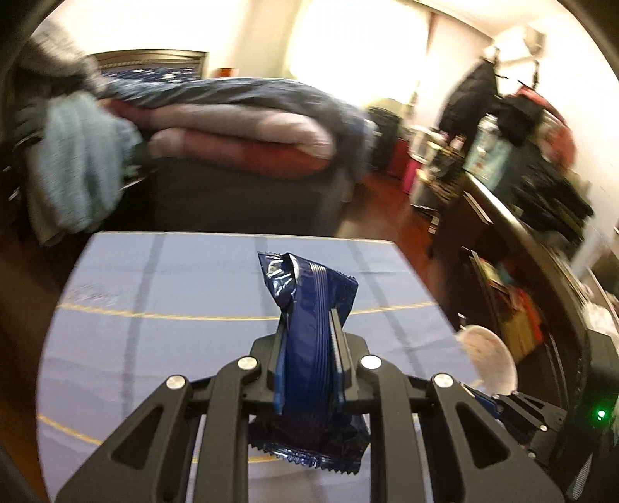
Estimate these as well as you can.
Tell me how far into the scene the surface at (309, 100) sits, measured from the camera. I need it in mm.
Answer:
It's about 465 millimeters away.
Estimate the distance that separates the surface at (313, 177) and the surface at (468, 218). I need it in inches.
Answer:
Around 37.5 inches.
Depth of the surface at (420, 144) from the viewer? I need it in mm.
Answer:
Roughly 2001 millimeters.
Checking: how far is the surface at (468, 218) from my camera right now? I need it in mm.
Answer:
Roughly 1039 millimeters.
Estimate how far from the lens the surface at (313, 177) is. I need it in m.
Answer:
That's 0.552 meters.
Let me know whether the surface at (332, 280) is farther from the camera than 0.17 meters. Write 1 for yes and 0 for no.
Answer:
0
